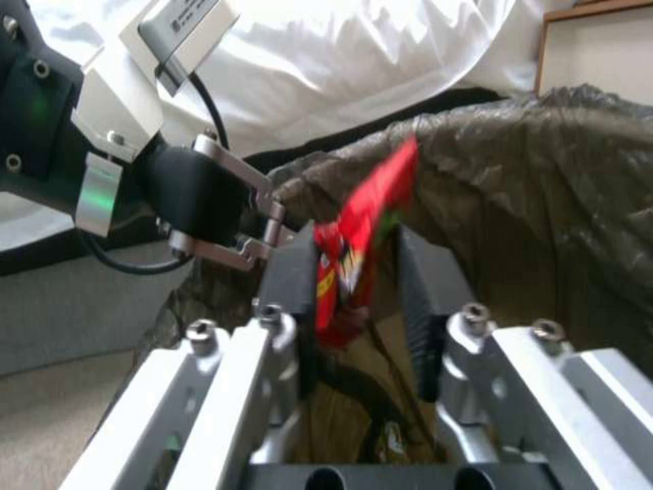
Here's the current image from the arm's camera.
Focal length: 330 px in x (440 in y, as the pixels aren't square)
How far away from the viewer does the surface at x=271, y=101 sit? The picture puts the surface at x=271, y=101 at a depth of 585 mm.
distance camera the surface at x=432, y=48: The camera is separated from the surface at x=432, y=48 by 652 mm.
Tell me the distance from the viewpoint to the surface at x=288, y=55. The distance between the lens and the surface at x=288, y=55 is 574 mm.
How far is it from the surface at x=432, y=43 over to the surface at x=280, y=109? A string stretched from the surface at x=432, y=43 to the surface at x=280, y=109 would measure 319 mm.
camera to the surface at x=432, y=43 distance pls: From where the picture was taken, the surface at x=432, y=43 is about 648 mm away.
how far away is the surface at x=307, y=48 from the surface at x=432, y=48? The segment joining the surface at x=432, y=48 and the surface at x=307, y=48 has a length of 257 mm.
